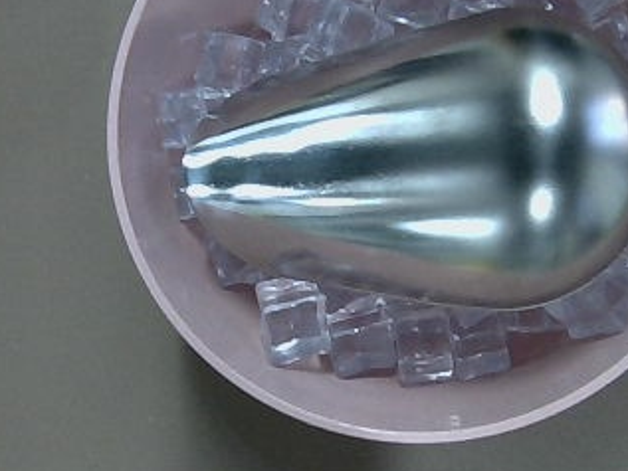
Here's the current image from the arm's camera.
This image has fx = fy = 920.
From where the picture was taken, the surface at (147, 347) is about 39.5 cm away.
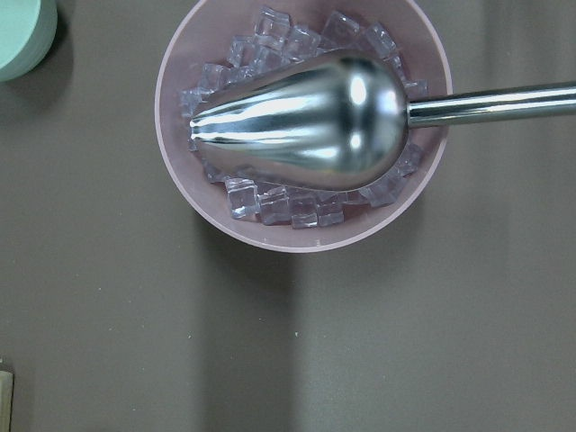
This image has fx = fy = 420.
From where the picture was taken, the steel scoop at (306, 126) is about 26.5 cm away.
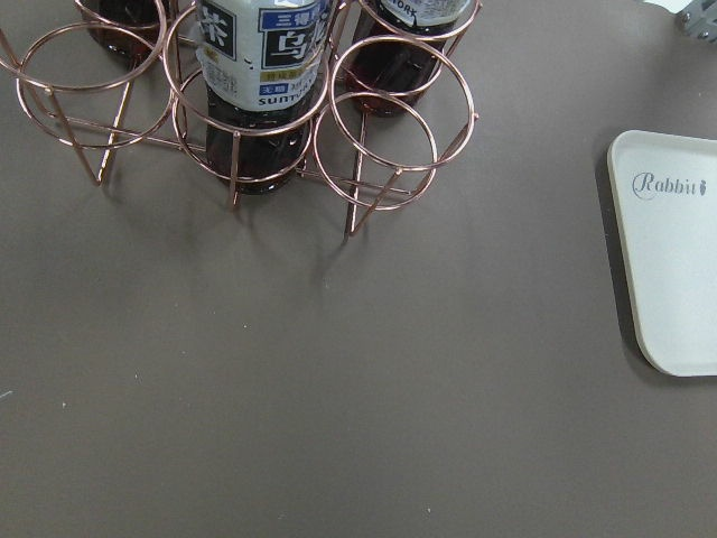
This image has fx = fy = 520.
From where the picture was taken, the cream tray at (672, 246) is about 46.7 cm away.
